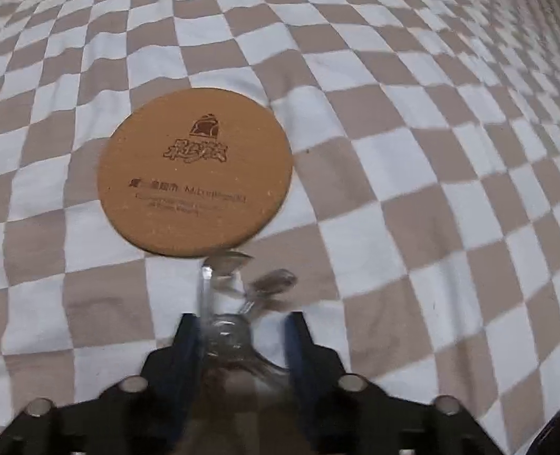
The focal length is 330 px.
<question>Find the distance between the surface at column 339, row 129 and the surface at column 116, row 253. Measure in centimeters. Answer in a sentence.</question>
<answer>The straight-line distance between the surface at column 339, row 129 and the surface at column 116, row 253 is 12.8 cm.</answer>
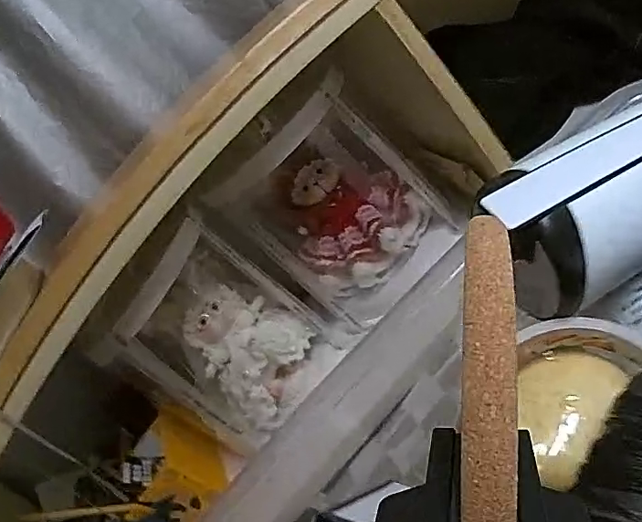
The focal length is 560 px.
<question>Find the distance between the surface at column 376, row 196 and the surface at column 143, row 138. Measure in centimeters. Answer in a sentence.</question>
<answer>The straight-line distance between the surface at column 376, row 196 and the surface at column 143, row 138 is 28.3 cm.</answer>
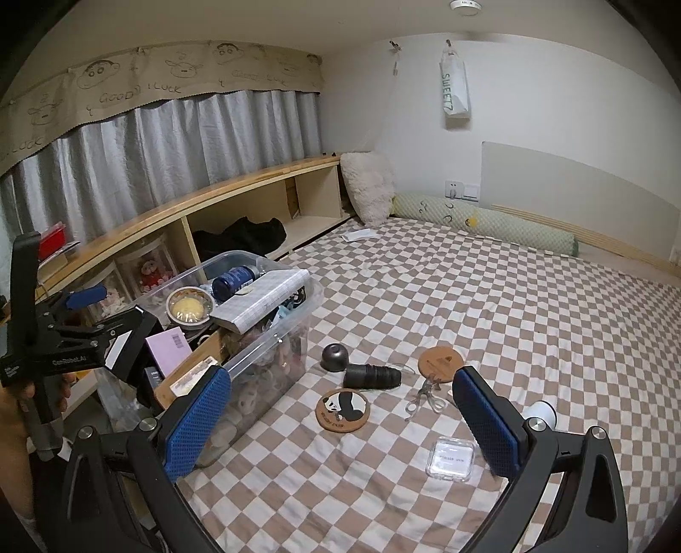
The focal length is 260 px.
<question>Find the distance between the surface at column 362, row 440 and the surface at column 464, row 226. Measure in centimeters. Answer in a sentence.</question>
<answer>The straight-line distance between the surface at column 362, row 440 and the surface at column 464, row 226 is 97.4 cm.</answer>
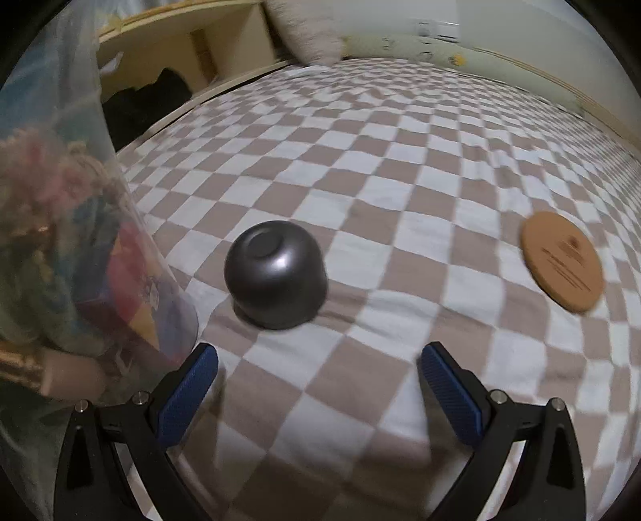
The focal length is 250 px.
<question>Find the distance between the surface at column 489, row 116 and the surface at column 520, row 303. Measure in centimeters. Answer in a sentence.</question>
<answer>The straight-line distance between the surface at column 489, row 116 and the surface at column 520, row 303 is 34.7 cm.</answer>
